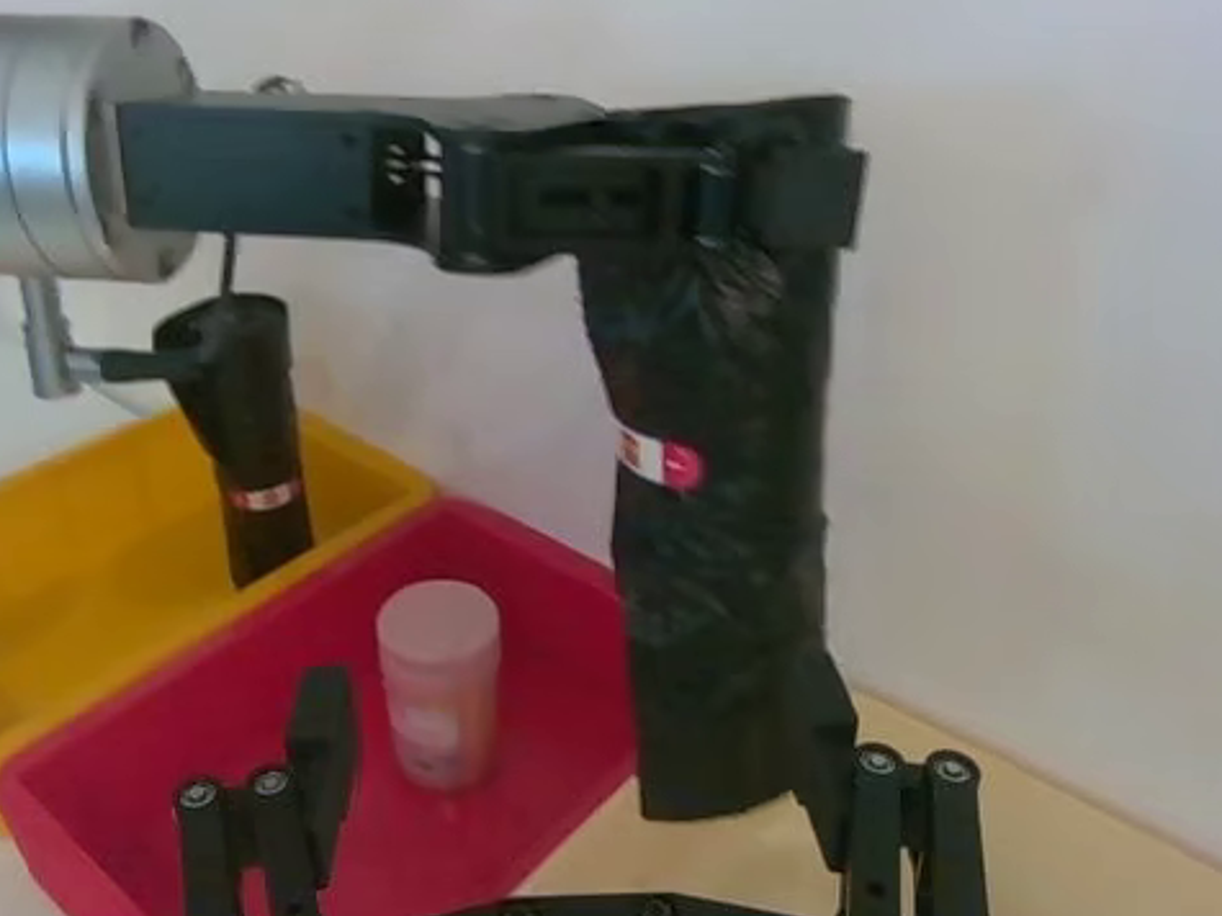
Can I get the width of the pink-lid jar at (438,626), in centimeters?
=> 4.4 cm
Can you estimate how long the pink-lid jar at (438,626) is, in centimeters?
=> 8.9 cm
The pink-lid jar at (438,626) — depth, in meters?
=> 0.406 m
